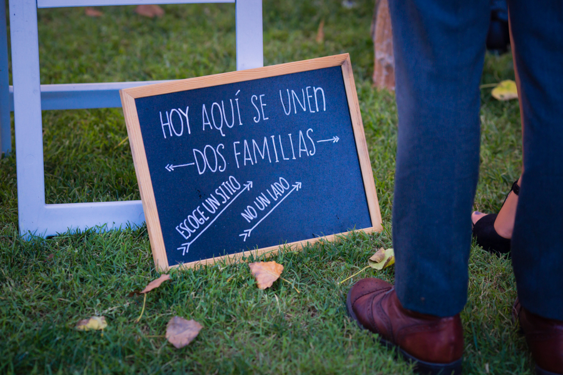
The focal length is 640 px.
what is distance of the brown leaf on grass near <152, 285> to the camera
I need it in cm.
Approximately 151 cm.
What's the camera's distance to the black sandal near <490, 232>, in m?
1.72 m from the camera.
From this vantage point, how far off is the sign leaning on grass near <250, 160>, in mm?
Roughly 1687 mm.
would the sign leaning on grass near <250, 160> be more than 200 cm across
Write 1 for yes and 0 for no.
0
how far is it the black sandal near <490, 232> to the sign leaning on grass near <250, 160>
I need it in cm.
~67 cm
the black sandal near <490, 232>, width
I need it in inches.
Around 4 in, I'd say.
